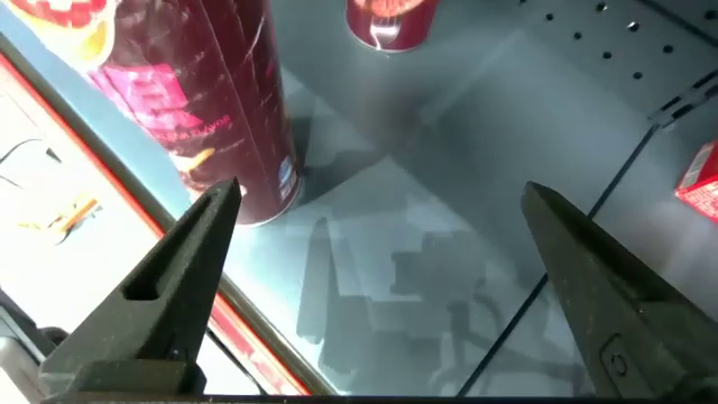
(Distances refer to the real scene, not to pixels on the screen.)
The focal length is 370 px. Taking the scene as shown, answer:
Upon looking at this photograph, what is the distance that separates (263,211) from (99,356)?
0.511 ft

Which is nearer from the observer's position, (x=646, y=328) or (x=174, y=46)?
(x=646, y=328)

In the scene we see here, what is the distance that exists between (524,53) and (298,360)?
0.291m

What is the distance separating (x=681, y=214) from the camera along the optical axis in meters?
0.259

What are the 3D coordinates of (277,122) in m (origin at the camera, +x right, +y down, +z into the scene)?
(-0.036, -0.036, 0.167)

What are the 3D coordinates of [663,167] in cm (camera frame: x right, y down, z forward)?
(22.7, -2.6, 27.0)

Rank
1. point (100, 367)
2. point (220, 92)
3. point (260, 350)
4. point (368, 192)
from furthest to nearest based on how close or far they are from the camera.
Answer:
point (368, 192) → point (260, 350) → point (220, 92) → point (100, 367)

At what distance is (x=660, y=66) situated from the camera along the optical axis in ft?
0.849

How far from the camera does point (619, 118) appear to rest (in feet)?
0.933

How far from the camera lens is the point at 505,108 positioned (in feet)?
0.931

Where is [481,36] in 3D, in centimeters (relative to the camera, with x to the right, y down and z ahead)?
(10.5, -14.0, 30.7)

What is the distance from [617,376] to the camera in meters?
0.078

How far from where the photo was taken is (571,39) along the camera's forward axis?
0.287 meters

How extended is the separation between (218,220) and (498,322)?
0.610 feet

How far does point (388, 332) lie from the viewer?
0.702 feet

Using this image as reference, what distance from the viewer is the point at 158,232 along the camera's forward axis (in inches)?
9.08

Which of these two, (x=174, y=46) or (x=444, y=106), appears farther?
(x=444, y=106)

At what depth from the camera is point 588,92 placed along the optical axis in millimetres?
289

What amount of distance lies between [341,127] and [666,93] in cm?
24.0

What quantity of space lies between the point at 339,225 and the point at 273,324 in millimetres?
72

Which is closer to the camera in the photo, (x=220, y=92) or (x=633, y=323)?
(x=633, y=323)

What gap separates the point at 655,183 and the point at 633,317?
255 millimetres

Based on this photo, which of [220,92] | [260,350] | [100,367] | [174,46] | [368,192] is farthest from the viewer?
[368,192]
